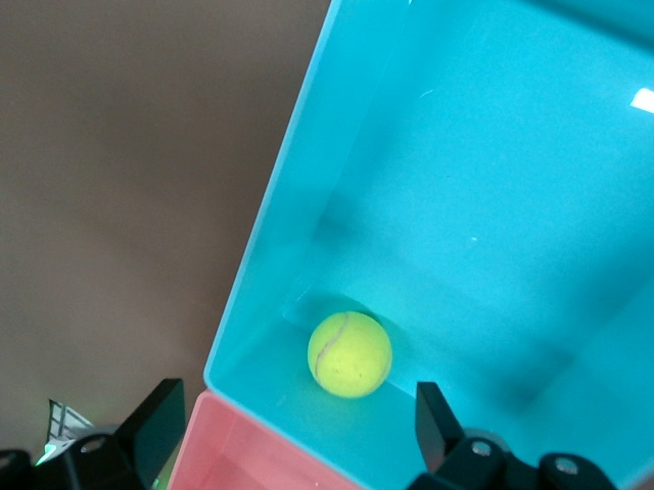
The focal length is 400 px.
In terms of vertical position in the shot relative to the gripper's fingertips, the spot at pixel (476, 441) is further down.
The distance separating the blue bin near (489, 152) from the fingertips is 18.4 cm.
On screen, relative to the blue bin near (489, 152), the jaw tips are lower.
